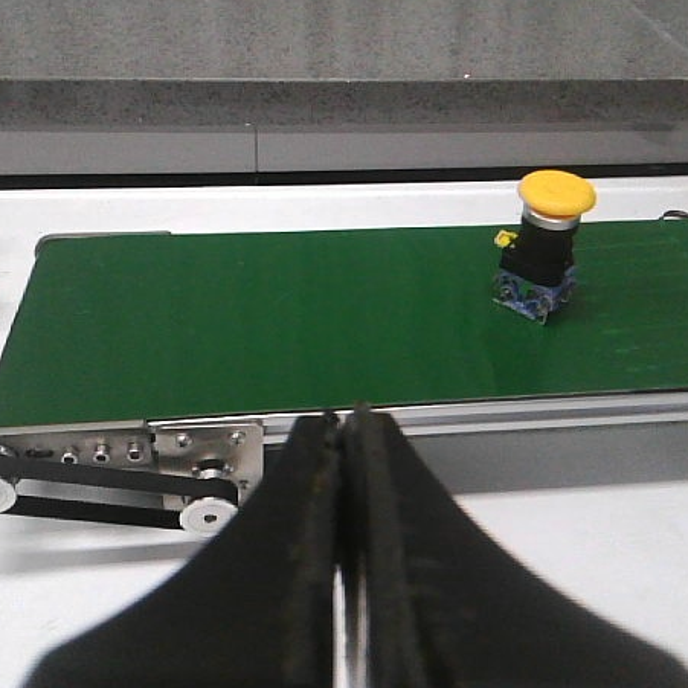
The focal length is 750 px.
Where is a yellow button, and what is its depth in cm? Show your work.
Position in the image: (557, 194)
Edges: (519, 193), (595, 193)
Size in pixels = 595 - 519 = 76 px
Real size ≈ 3.8 cm
Distance = focal length × real size / size in pixels = 750 × 3.8 / 76 = 37.5 cm
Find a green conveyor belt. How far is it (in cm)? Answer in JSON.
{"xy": [238, 324], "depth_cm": 39.5}
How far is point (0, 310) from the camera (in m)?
0.502
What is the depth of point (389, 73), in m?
0.598
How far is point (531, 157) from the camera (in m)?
0.665
